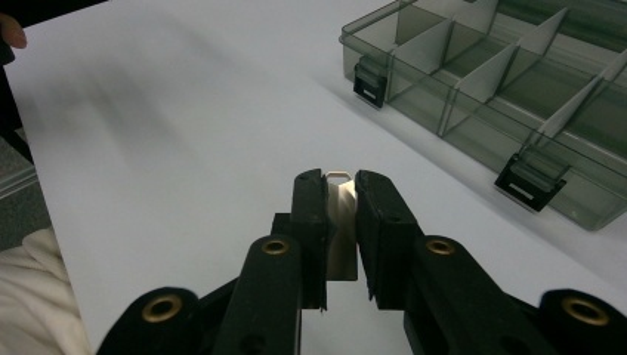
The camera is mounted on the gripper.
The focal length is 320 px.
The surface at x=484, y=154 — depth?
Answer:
Roughly 0.192 metres.
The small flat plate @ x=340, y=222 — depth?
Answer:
Roughly 0.092 metres.
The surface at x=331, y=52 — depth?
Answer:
Roughly 0.286 metres.
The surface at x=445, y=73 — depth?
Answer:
Roughly 0.254 metres.
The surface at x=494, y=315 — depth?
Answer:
Roughly 0.052 metres.
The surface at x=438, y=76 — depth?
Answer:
Roughly 0.253 metres.
